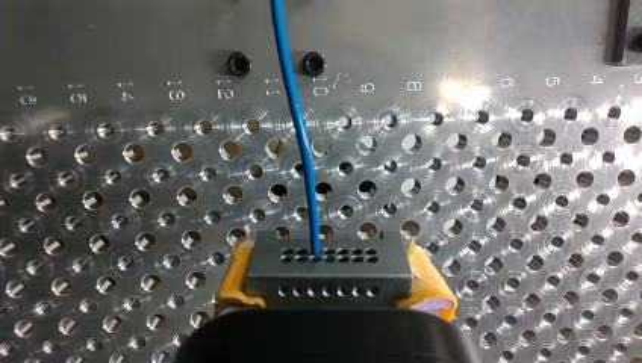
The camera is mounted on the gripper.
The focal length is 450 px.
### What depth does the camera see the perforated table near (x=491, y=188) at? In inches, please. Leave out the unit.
8.2

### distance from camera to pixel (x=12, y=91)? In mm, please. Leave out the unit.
186

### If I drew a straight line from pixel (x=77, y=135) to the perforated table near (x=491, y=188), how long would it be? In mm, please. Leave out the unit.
182

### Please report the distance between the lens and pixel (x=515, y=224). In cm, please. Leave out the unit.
21.3

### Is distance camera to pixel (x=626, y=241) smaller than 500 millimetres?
yes

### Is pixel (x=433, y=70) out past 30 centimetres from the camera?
no

